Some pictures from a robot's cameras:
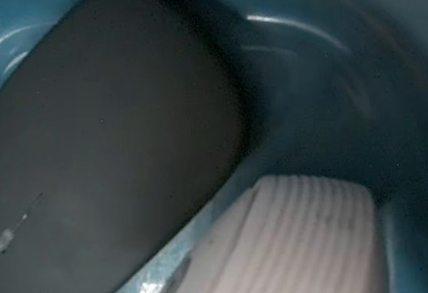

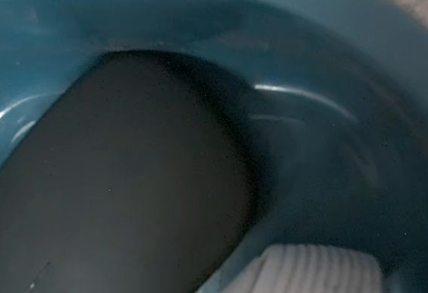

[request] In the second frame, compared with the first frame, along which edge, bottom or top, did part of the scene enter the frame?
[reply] top
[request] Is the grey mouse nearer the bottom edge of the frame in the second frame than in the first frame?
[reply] yes
